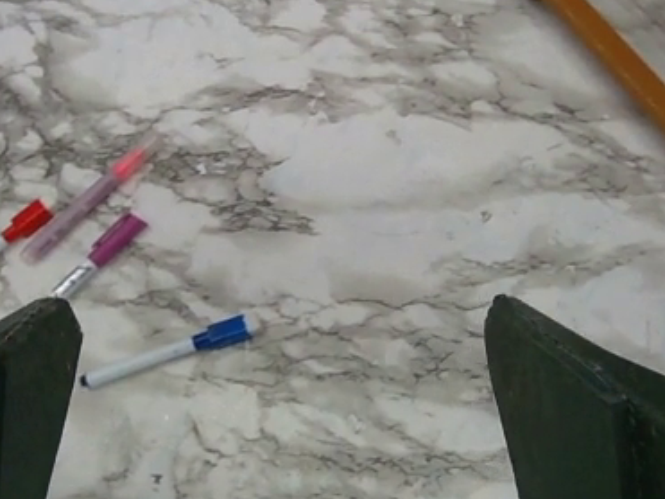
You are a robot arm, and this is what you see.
What distance is pixel (377, 253) from the camera at in centimeters? Tell me briefly.
Answer: 42.7 cm, roughly.
Depth of pixel (617, 175) from the viewer in centimeters? Tell me briefly.
Answer: It's about 43.1 cm away.
Guess how far pixel (524, 451) is from the lens. I need it in centimeters. Tell me briefly.
Answer: Close to 12.6 cm.
How far does the camera sit from pixel (606, 386) in centimeters? Tell me briefly.
Answer: It's about 9.5 cm away.
